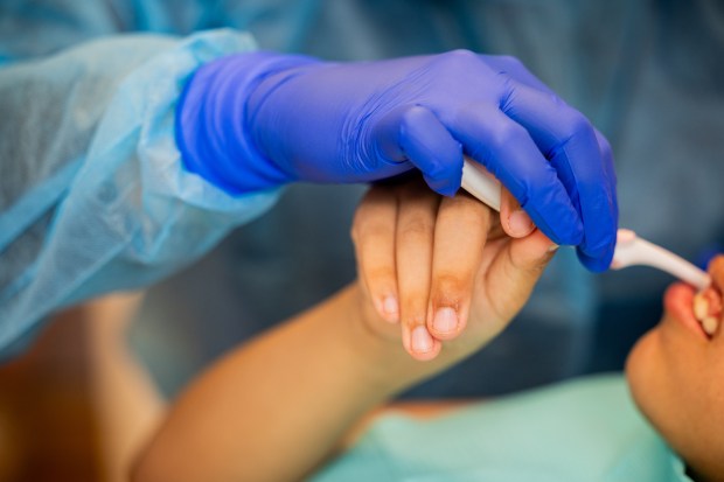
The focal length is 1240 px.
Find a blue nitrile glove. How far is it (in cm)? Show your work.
Position in the image: (401, 134)
Edge pixels: (180, 99), (611, 166)
Span in pixels = √((611 − 180)² + (166 − 99)²) = 436 px
Physical span ≈ 19.0 cm
Distance = focal length × physical span ÷ span in pixels = 1240 × 19.0 ÷ 436 = 54.0 cm
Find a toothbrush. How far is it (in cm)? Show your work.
Position in the image: (624, 237)
Edge pixels: (463, 174), (708, 281)
Span in pixels = √((708 − 463)² + (281 − 174)²) = 267 px
Physical span ≈ 12.6 cm
Distance = focal length × physical span ÷ span in pixels = 1240 × 12.6 ÷ 267 = 58.5 cm
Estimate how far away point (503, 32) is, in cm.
77.1
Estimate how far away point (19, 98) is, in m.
0.658
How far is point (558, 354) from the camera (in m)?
0.820
